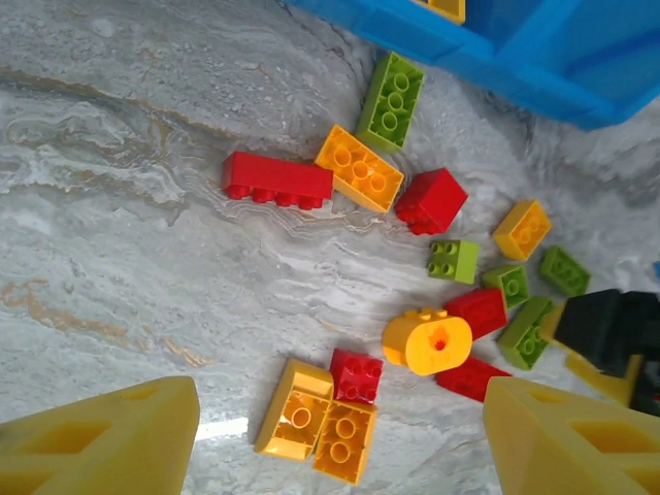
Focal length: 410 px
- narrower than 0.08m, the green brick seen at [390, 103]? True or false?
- true
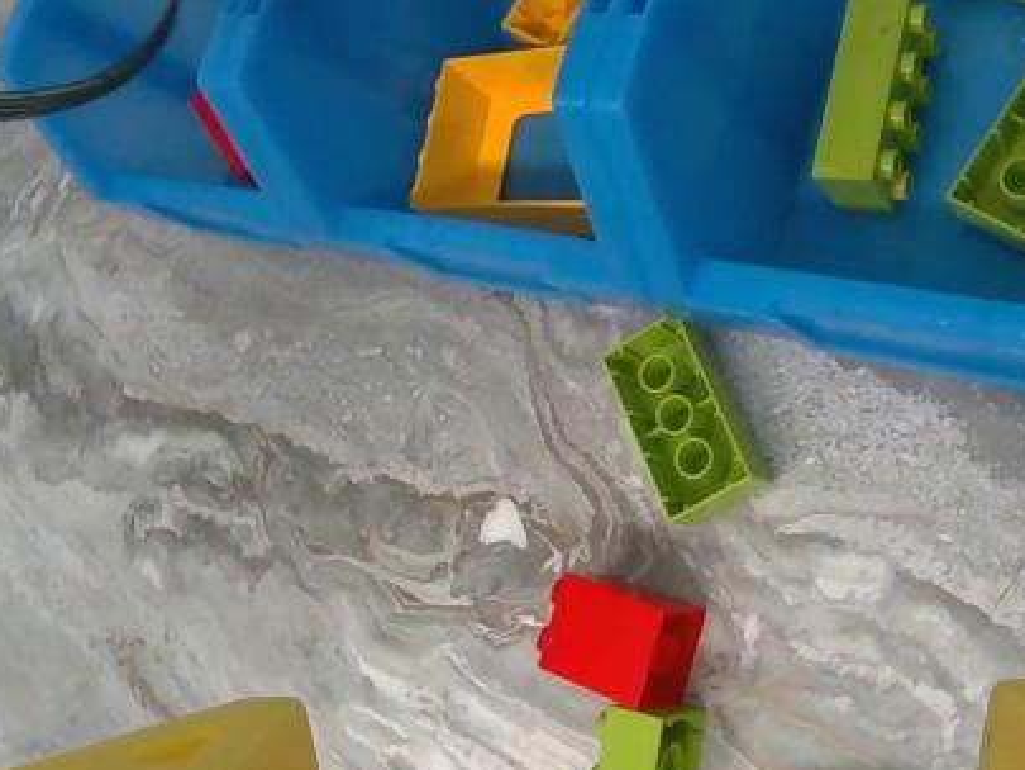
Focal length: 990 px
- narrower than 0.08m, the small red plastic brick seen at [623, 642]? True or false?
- true
